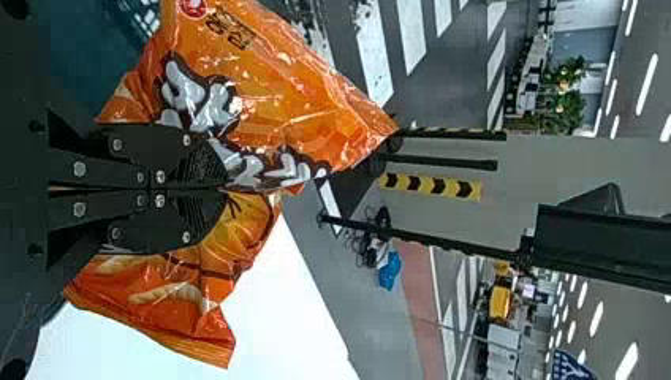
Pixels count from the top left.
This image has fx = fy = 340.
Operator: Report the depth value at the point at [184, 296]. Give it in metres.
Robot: 0.28m
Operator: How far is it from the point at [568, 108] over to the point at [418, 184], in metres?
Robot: 8.17m
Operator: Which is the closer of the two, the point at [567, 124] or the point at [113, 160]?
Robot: The point at [113, 160]
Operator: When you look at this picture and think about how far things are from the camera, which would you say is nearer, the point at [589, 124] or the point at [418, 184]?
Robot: The point at [418, 184]
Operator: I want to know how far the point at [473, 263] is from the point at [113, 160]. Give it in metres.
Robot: 8.37m
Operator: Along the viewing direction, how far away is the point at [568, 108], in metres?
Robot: 8.60m
